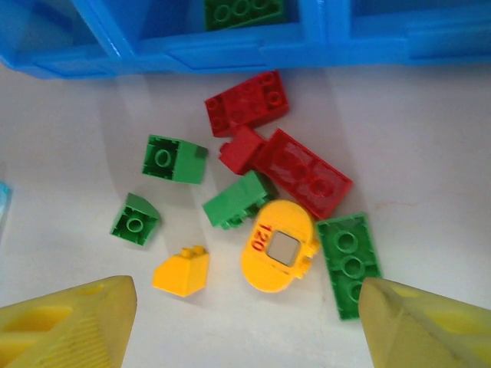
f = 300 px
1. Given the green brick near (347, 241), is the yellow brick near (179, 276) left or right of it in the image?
Left
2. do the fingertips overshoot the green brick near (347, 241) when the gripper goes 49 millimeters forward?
Nope
